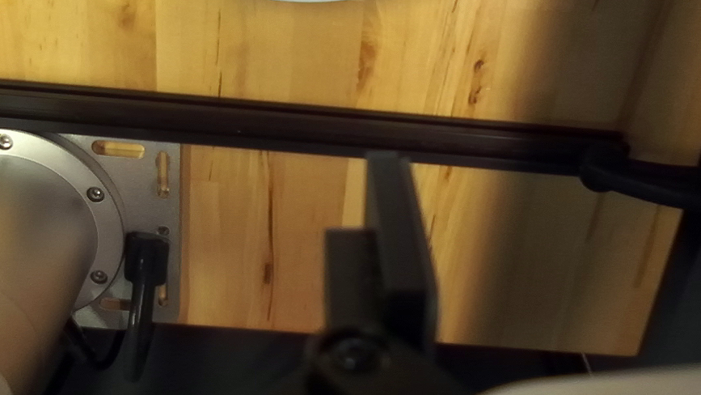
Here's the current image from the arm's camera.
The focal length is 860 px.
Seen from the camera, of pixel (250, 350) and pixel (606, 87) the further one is pixel (250, 350).
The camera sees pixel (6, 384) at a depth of 0.343 m.
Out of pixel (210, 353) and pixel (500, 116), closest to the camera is pixel (500, 116).
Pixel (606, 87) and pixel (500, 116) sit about 0.057 m from each other.
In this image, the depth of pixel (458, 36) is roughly 0.443 m.
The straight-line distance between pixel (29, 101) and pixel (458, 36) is 0.227 m.
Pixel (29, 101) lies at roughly 0.447 m from the camera.
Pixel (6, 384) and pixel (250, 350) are 0.234 m apart.
